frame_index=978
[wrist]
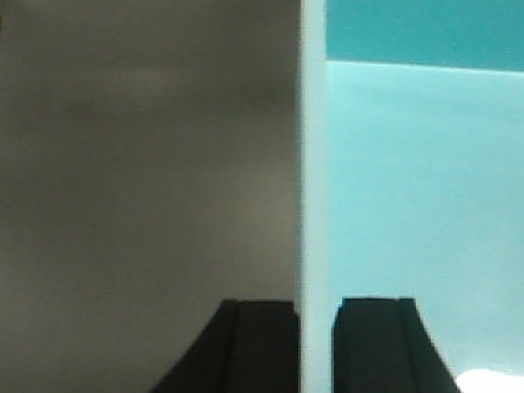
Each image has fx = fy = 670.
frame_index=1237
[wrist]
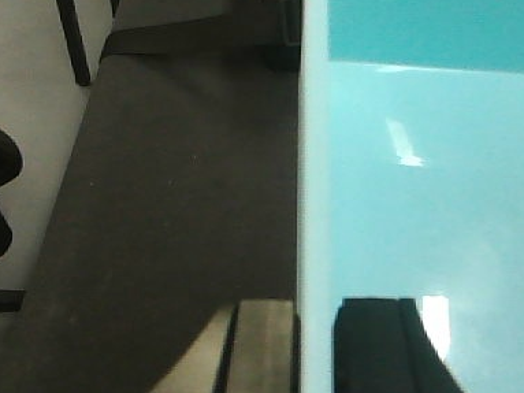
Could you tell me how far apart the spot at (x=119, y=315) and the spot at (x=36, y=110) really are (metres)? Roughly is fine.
1.4
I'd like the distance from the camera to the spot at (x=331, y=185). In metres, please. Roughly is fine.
0.2
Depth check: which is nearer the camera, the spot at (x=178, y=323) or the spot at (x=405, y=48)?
spot at (x=405, y=48)
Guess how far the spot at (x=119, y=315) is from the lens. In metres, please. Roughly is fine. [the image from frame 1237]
0.6
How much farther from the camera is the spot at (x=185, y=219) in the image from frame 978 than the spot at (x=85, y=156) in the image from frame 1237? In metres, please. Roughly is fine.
0.8
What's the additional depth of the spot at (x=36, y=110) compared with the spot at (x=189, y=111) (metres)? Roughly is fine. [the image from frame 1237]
1.1
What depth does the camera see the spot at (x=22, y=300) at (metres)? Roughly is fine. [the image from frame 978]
1.4
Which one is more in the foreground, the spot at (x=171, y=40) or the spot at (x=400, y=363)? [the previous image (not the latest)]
spot at (x=400, y=363)
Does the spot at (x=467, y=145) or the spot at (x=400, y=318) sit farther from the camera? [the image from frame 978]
spot at (x=467, y=145)
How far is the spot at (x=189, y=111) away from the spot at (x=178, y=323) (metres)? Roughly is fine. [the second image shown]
0.3
